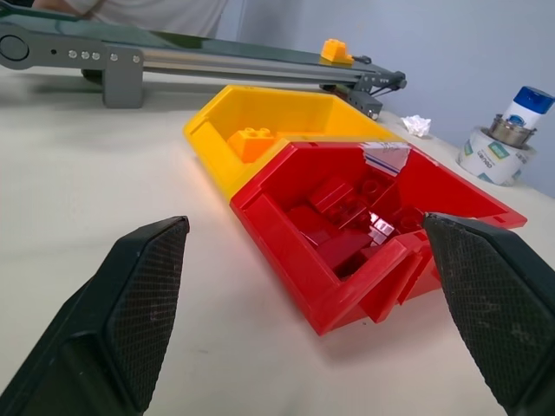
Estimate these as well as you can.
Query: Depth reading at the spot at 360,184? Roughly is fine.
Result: 29 centimeters
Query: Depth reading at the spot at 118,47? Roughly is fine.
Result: 36 centimeters
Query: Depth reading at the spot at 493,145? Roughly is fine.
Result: 50 centimeters
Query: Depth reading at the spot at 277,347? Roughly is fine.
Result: 19 centimeters
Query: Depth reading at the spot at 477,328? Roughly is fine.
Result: 8 centimeters
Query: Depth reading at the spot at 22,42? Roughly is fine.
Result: 31 centimeters
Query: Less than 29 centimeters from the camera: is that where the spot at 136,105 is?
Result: No
